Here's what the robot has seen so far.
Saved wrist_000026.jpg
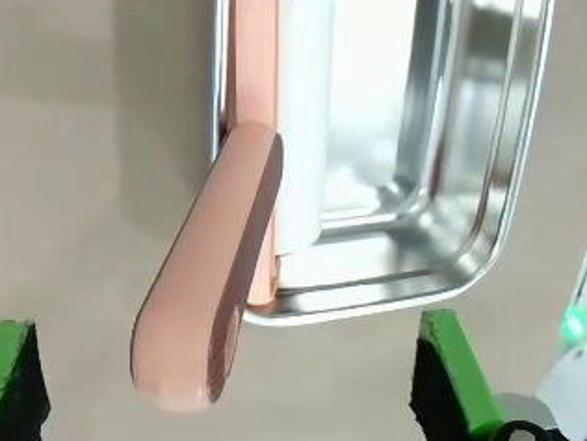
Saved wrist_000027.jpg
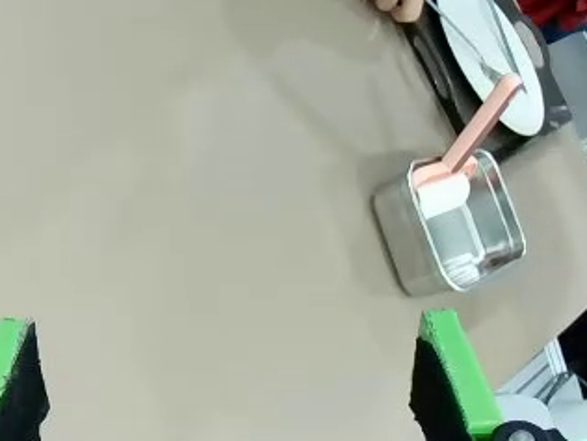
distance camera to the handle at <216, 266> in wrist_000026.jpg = 143mm
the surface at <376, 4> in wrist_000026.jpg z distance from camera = 271mm
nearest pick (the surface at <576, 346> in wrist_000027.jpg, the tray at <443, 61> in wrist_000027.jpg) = the tray at <443, 61> in wrist_000027.jpg
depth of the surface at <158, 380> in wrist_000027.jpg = 424mm
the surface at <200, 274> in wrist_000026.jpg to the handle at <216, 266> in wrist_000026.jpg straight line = 5mm
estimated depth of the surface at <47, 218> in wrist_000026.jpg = 271mm
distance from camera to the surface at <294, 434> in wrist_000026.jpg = 386mm
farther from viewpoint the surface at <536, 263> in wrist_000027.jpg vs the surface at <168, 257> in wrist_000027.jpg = the surface at <536, 263> in wrist_000027.jpg
